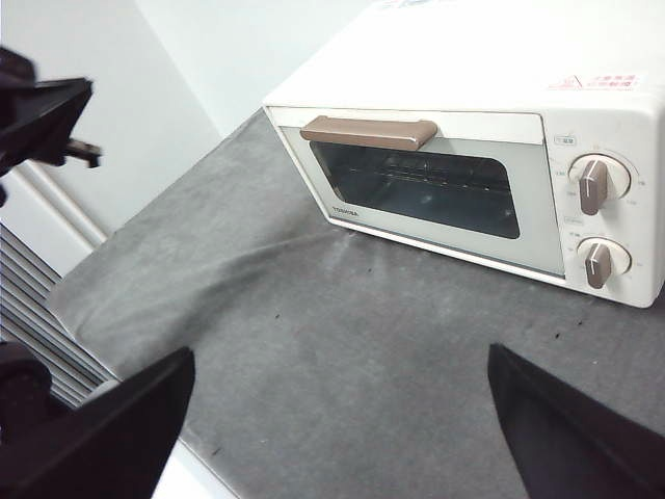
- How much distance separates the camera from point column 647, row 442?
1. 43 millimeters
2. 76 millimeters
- 2
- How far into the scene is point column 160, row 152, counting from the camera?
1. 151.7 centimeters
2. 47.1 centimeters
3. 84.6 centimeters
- 1
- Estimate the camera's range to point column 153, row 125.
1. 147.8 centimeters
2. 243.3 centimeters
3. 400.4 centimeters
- 1
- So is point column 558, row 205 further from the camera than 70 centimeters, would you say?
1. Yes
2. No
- 2
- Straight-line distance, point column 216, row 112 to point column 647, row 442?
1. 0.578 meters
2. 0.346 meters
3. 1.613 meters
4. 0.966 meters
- 3
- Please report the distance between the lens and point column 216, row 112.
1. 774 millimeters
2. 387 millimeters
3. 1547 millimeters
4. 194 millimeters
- 3
